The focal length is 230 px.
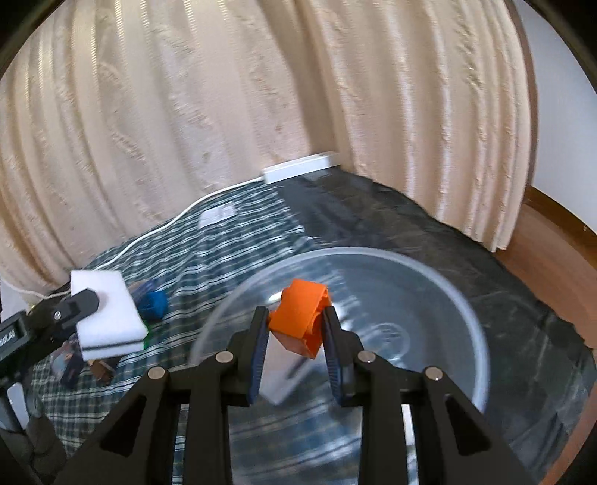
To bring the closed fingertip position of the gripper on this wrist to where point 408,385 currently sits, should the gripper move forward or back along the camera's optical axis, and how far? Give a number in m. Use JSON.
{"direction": "back", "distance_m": 0.065}

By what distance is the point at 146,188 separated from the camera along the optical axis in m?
0.435

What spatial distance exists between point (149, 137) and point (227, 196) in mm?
235

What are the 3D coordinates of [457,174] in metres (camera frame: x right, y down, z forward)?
(0.560, -0.277, 0.606)

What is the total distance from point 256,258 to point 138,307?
0.175m

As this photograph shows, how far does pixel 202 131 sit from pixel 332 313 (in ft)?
1.528

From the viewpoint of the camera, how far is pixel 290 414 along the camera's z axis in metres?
0.142

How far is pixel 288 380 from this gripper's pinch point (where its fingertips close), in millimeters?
75

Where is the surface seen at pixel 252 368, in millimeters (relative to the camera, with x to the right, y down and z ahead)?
(-15, 40, 74)

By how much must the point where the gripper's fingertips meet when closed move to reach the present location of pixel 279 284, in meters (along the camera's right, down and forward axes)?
(-0.016, -0.008, 0.094)

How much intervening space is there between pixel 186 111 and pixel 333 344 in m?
0.485

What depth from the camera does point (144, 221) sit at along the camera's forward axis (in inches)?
18.85

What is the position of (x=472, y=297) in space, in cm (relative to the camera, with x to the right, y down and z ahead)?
(17.5, 4.2, 17.1)

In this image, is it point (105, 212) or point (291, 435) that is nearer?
point (291, 435)

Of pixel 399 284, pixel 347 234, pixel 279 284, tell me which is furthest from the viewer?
pixel 347 234

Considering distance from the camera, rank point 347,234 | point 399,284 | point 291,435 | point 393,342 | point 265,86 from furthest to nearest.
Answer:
1. point 265,86
2. point 347,234
3. point 399,284
4. point 393,342
5. point 291,435

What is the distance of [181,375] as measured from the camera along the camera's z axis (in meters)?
0.069

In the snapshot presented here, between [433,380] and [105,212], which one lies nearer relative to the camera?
[433,380]

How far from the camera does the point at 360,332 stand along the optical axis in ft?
0.608

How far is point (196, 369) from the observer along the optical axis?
0.244 feet

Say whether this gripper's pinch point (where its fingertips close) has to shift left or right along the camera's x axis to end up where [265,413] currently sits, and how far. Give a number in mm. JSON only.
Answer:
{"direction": "left", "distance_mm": 24}

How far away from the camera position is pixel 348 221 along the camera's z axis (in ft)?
1.047

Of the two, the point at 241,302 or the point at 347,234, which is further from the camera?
the point at 347,234

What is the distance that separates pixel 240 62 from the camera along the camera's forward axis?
0.343 metres

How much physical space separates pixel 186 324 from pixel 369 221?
27.3 cm

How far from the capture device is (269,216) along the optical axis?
0.385 m

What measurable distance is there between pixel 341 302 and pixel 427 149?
604 millimetres
